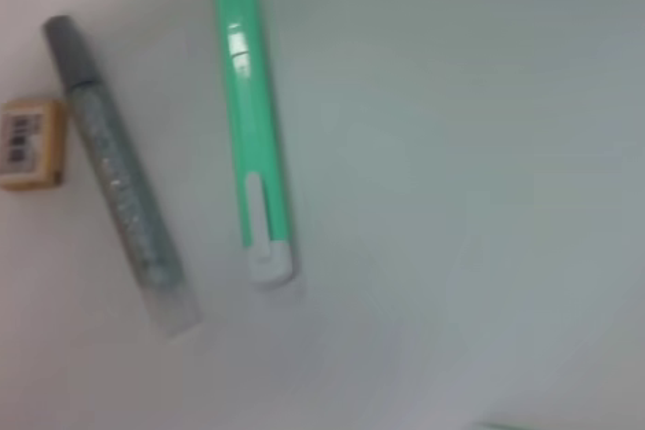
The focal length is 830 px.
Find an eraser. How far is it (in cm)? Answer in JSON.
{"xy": [29, 142], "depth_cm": 31.0}
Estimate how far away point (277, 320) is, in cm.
28.5
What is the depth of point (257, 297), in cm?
28.9
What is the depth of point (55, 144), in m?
0.31
